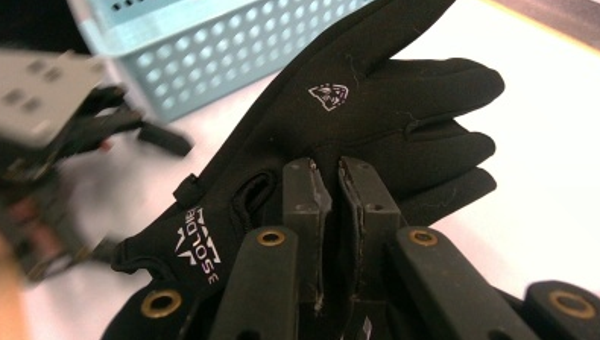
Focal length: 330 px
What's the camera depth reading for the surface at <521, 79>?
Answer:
11.8 inches
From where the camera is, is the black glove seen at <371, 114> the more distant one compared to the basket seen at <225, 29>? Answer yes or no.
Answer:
no
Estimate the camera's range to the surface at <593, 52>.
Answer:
12.3 inches
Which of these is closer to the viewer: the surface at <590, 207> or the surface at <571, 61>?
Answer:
the surface at <590, 207>
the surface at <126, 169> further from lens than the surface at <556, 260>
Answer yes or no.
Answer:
yes
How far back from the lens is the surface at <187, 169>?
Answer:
10.6 inches
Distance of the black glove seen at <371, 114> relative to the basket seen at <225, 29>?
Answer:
6.8 inches
